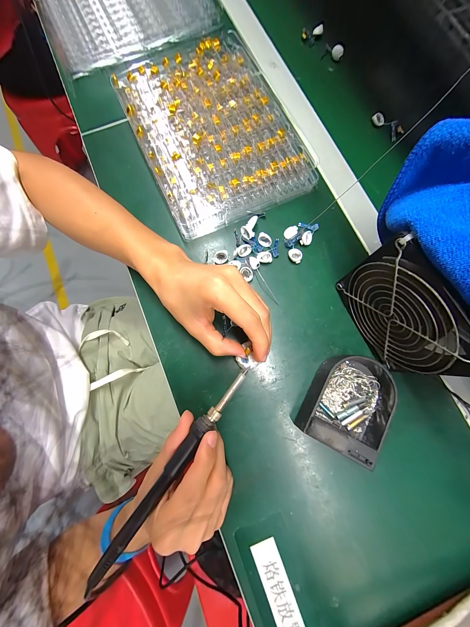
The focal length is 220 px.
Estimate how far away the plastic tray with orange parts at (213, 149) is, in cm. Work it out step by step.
Edges: (177, 47), (252, 212)
Real size ≈ 25.2 cm
Size in pixels = √((252 - 177)² + (212 - 47)²) = 181 px
Depth = focal length · real size / size in pixels = 220 · 25.2 / 181 = 30.6 cm
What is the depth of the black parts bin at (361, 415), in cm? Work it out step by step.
Edges: (373, 359), (332, 449)
Real size ≈ 10.6 cm
Size in pixels = √((373 - 332)² + (449 - 359)²) = 99 px
Depth = focal length · real size / size in pixels = 220 · 10.6 / 99 = 23.6 cm
